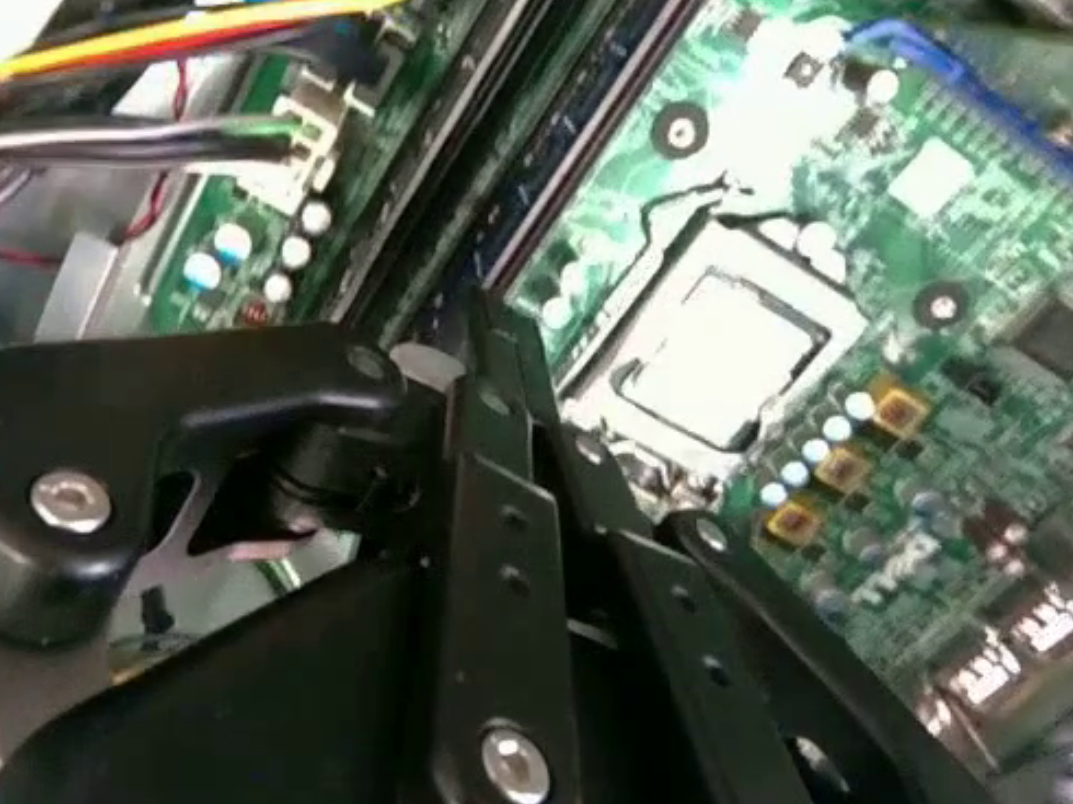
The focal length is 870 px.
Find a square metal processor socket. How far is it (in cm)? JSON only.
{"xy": [739, 327], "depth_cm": 19.4}
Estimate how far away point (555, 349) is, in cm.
20.1
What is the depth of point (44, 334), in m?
0.207
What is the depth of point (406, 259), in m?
0.186
